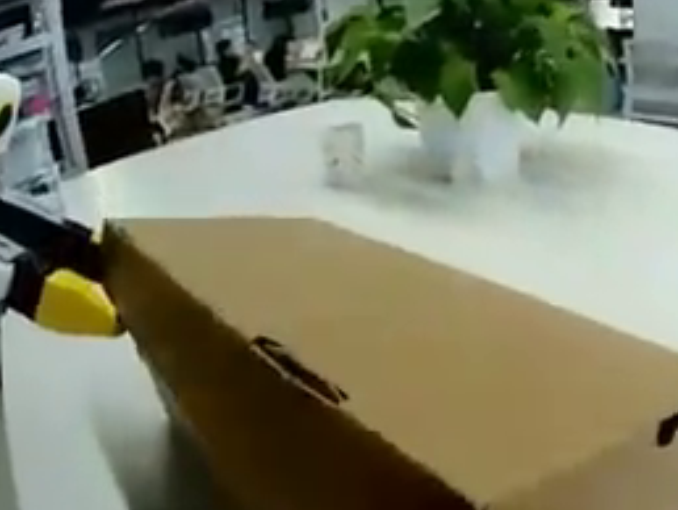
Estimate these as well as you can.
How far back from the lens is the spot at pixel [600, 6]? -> 196.9 inches
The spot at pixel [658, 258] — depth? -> 18.0 inches
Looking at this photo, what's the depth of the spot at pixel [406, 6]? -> 23.9 inches
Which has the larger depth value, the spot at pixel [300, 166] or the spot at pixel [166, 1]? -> the spot at pixel [166, 1]
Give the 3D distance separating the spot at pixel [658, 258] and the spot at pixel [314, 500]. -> 18.1 inches
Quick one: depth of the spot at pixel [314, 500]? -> 4.6 inches
